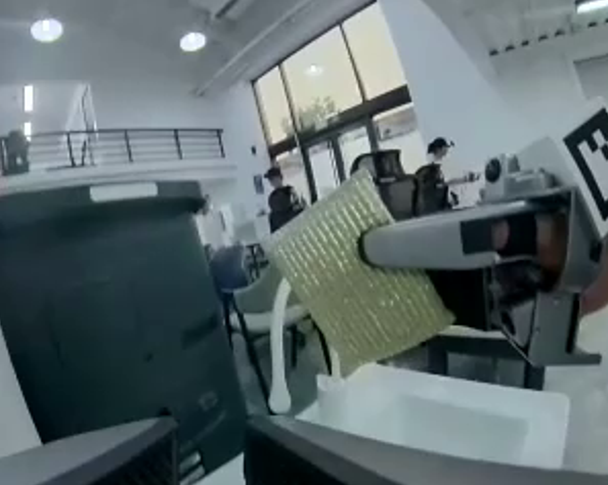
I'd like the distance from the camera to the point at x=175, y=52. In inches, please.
208.0 inches
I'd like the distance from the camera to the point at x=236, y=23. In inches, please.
199.6 inches
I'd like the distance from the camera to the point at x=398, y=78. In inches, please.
198.0 inches
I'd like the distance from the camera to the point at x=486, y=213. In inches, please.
7.0 inches
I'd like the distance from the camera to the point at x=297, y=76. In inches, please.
236.3 inches
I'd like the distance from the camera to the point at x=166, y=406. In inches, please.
19.7 inches
